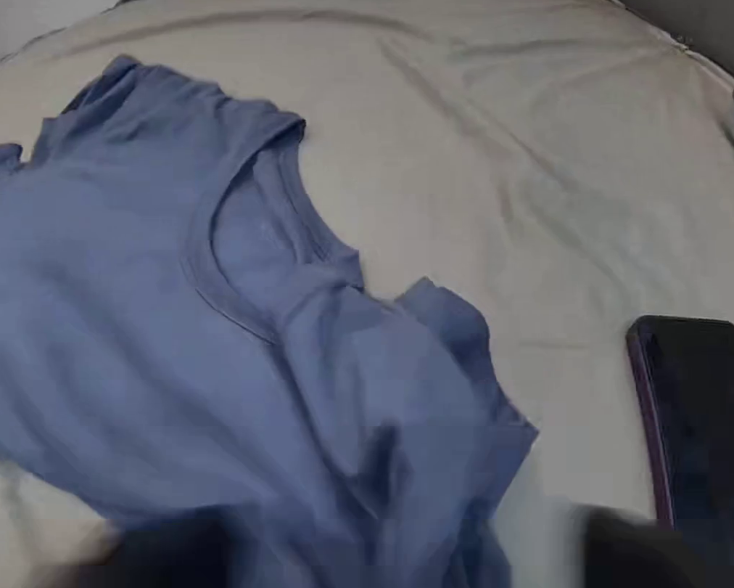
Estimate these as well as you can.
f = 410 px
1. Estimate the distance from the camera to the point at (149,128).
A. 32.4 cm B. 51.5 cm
A
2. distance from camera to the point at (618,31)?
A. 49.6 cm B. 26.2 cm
A
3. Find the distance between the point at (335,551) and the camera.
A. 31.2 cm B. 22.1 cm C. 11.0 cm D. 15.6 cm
D
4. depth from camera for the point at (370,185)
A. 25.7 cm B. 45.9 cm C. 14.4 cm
A
